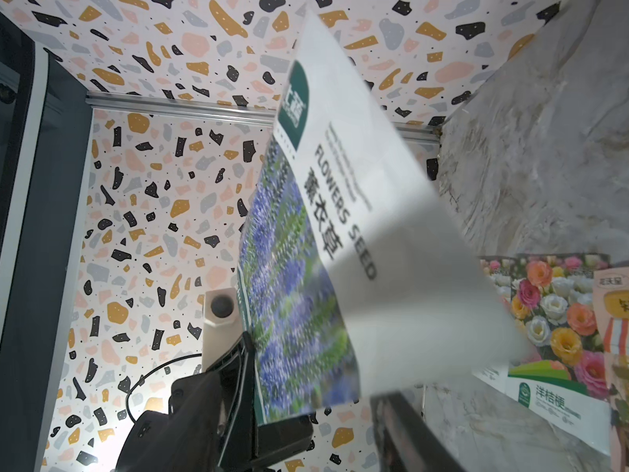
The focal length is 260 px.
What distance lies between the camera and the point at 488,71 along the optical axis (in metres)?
0.512

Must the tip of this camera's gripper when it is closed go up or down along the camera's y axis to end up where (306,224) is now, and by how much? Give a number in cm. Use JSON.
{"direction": "up", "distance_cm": 5.4}

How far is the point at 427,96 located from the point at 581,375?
0.517 metres

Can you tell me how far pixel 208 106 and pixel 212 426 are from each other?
0.775 m

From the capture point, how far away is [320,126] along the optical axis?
0.078 metres

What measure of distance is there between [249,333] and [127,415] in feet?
2.639

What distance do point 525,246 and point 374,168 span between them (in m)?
0.417

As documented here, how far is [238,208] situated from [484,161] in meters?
0.558

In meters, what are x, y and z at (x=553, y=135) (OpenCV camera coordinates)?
(0.300, -0.119, 0.356)

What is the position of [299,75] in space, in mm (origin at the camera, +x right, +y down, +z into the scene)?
(-5, -48, 83)

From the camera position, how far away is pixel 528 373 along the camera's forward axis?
0.352 meters

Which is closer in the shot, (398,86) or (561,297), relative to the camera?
(561,297)

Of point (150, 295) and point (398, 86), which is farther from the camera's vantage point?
point (150, 295)

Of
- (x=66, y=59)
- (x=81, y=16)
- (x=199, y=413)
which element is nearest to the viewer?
(x=199, y=413)

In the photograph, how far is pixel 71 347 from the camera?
2.242 feet

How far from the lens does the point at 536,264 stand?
35.8 centimetres

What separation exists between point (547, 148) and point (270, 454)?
449mm

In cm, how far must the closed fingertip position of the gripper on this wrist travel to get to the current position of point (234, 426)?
8.4

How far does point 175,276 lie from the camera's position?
2.308 ft

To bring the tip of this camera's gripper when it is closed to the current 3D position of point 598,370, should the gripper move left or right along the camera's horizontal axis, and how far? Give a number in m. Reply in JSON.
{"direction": "right", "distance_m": 0.279}

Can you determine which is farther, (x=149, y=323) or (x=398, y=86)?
(x=149, y=323)

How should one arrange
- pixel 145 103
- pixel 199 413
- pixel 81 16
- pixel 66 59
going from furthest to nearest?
pixel 145 103 → pixel 66 59 → pixel 81 16 → pixel 199 413

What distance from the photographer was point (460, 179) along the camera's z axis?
0.556 m

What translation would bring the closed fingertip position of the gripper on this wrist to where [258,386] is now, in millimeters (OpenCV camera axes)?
(-26, 28, 51)

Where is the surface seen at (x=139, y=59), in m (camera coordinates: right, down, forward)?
(-0.384, -0.361, 0.548)

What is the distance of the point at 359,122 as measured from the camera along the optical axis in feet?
0.217

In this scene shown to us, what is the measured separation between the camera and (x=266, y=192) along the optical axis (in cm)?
11.5
